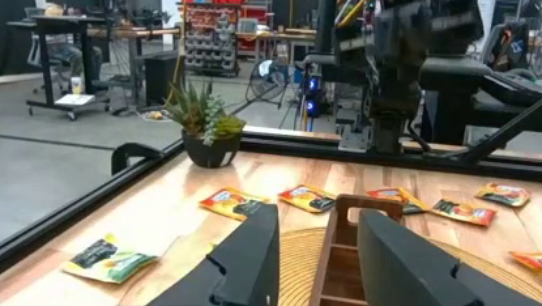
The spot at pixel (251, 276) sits 69mm from the camera.
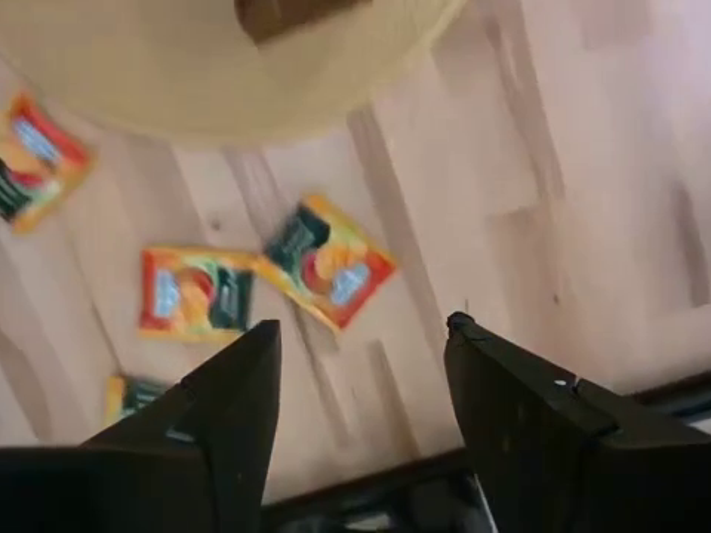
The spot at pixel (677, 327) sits 338mm from the camera.
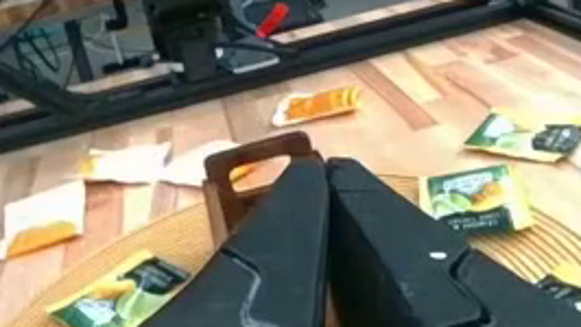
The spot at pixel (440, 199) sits 472mm from the camera.
